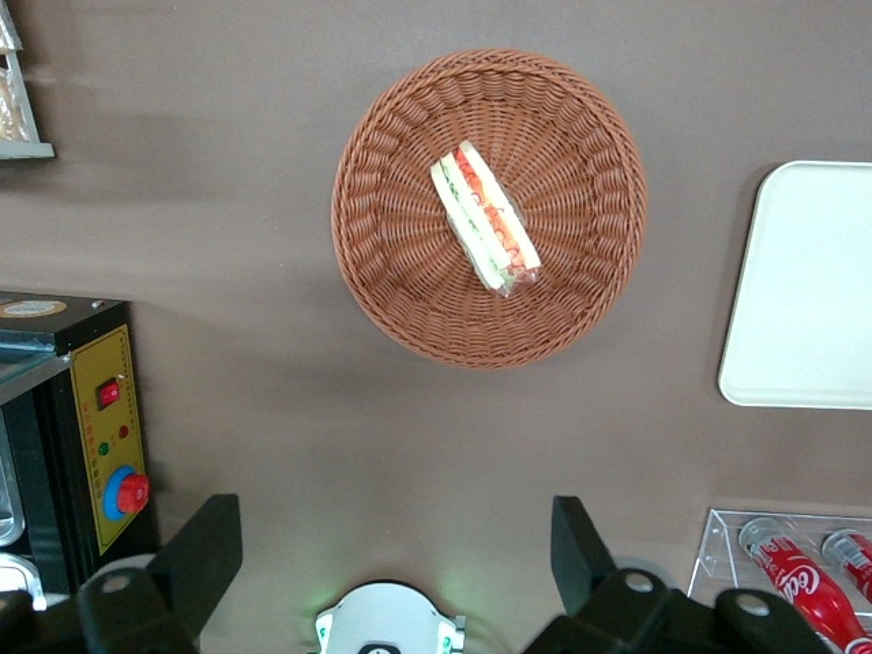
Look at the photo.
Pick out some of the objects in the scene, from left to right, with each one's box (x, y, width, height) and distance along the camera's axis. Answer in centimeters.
black yellow machine: [0, 292, 158, 316], 51.1 cm
brown wicker basket: [332, 49, 314, 320], 51.3 cm
wrapped sandwich: [431, 142, 110, 155], 44.7 cm
white tray: [719, 161, 153, 249], 57.6 cm
red cola bottle: [738, 518, 134, 136], 56.3 cm

